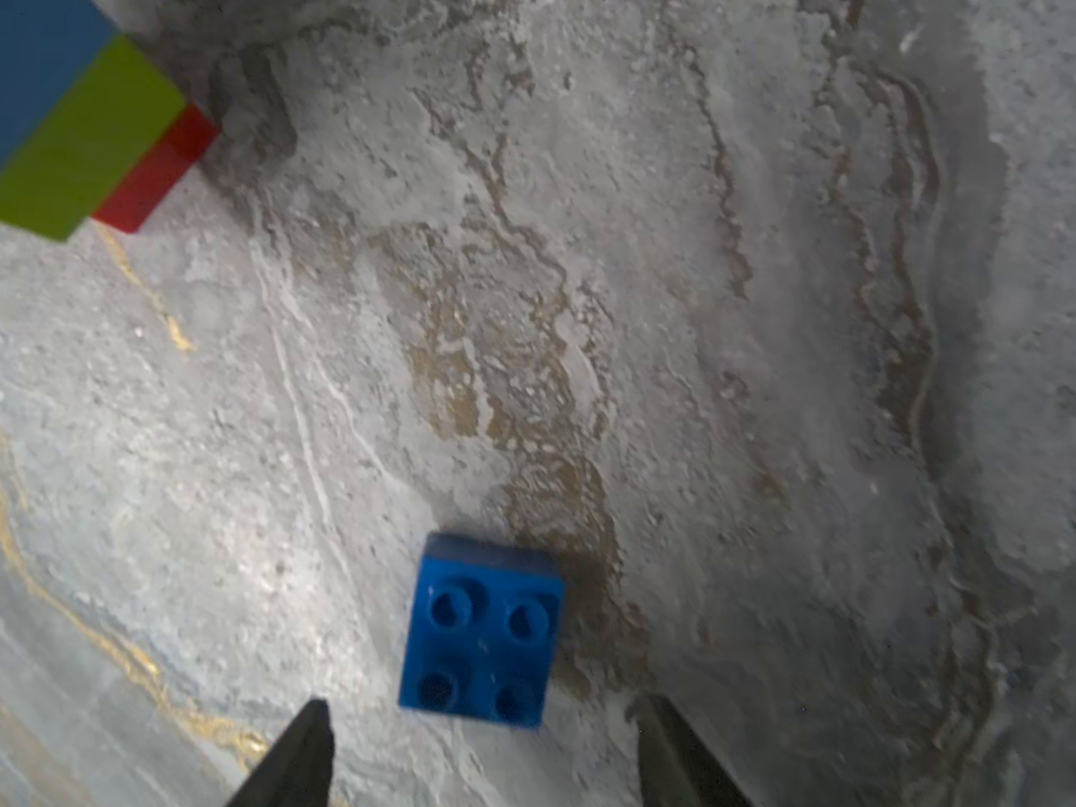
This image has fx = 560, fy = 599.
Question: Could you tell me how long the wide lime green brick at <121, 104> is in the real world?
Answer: 3.1 cm

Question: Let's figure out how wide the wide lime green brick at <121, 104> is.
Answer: 1.5 cm

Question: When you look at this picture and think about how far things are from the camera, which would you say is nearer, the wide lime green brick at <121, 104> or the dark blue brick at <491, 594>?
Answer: the wide lime green brick

